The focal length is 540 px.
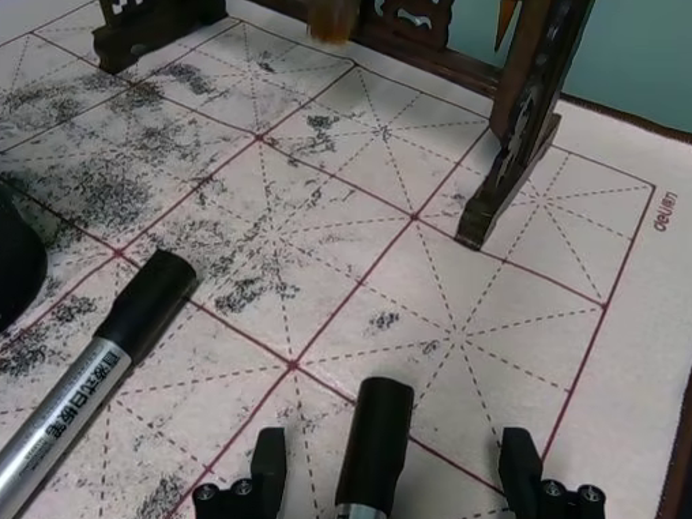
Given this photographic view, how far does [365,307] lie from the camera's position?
233 millimetres

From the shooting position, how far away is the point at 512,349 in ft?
0.726

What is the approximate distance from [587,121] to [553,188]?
6.7 cm

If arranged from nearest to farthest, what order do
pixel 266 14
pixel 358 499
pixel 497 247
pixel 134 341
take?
pixel 358 499
pixel 134 341
pixel 497 247
pixel 266 14

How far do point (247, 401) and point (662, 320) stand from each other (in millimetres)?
183

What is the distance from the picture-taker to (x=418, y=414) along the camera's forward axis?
7.97 inches

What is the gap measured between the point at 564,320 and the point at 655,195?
10.9 cm

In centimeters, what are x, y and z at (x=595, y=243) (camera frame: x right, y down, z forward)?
(12.4, -0.8, 26.0)

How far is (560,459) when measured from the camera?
0.191m

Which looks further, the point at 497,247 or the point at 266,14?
the point at 266,14

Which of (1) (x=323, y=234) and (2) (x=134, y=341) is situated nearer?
(2) (x=134, y=341)

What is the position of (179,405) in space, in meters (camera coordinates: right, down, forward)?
(-0.063, 0.055, 0.203)

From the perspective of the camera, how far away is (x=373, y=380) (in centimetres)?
19.2

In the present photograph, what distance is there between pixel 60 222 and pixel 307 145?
0.130m

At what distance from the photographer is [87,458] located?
190mm

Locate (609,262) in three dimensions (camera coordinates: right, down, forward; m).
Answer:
(0.127, 0.001, 0.253)

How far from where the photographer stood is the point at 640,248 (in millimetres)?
259

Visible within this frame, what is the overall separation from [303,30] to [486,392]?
0.289 meters

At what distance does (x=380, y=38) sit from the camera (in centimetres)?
26.8

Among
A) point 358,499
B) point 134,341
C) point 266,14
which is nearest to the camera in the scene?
point 358,499

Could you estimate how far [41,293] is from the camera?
23.5 cm

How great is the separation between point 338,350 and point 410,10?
0.532ft

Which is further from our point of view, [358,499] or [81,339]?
[81,339]
